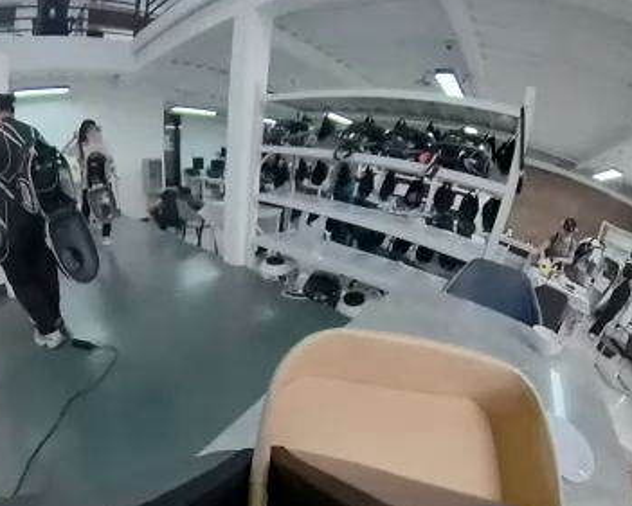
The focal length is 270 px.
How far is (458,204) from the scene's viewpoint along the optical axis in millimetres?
2115

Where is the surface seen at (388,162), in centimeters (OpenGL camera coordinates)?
(45.2, 56.6, -173.4)

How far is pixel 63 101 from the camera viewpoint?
10.262 feet

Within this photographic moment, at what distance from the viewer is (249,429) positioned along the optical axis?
0.975 ft

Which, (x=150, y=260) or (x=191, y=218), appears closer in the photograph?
(x=150, y=260)

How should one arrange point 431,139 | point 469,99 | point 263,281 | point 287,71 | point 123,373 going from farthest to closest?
point 287,71
point 263,281
point 431,139
point 469,99
point 123,373

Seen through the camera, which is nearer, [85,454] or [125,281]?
[85,454]

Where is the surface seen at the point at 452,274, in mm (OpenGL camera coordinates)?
(1112, -142, -2166)

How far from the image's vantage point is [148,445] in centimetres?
79.6

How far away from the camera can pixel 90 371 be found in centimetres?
106.1

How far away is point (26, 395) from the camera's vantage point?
0.768 meters

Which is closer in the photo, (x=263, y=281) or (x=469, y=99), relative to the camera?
(x=469, y=99)

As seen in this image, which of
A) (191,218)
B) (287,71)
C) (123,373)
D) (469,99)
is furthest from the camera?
(287,71)

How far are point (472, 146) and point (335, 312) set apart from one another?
1.470 m

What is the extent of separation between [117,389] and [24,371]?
0.651 meters

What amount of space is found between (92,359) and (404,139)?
7.649ft

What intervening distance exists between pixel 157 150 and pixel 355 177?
4153 millimetres

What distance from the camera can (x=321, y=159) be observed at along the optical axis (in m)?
2.680

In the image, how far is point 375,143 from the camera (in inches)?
74.67

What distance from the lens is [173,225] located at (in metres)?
4.051

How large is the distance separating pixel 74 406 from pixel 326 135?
9.135ft

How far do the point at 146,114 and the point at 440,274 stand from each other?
5.379 metres

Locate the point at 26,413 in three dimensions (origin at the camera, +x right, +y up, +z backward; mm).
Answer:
(-1365, -697, -685)
